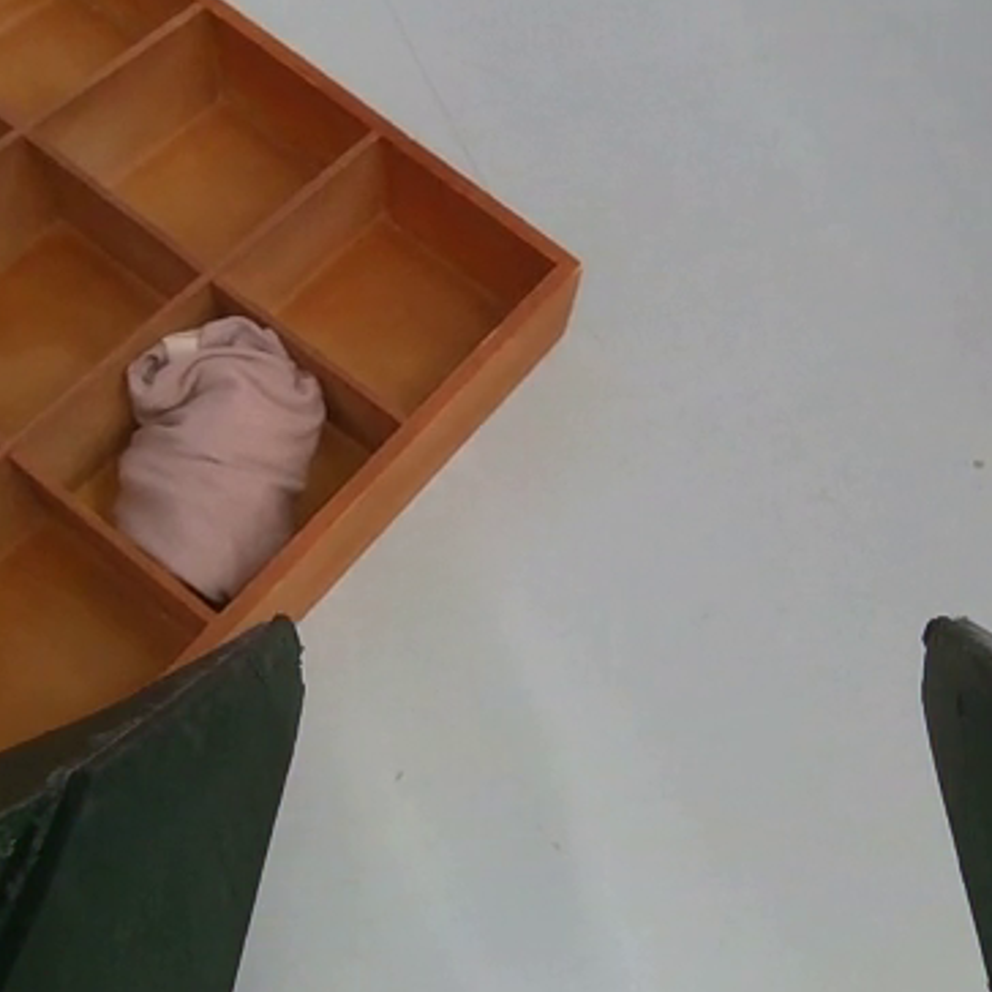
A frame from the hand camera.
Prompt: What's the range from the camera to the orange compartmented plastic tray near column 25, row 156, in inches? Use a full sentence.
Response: The camera sees the orange compartmented plastic tray near column 25, row 156 at a depth of 14.3 in.

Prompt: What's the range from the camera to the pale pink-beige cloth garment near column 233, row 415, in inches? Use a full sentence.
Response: The camera sees the pale pink-beige cloth garment near column 233, row 415 at a depth of 13.2 in.

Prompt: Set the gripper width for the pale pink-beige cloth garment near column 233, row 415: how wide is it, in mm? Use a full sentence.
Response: To fit around the pale pink-beige cloth garment near column 233, row 415, the fingers should spread 54 mm.

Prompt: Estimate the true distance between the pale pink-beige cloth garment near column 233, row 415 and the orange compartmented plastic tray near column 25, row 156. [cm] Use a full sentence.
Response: The 3D distance between the pale pink-beige cloth garment near column 233, row 415 and the orange compartmented plastic tray near column 25, row 156 comes to 12.6 cm.

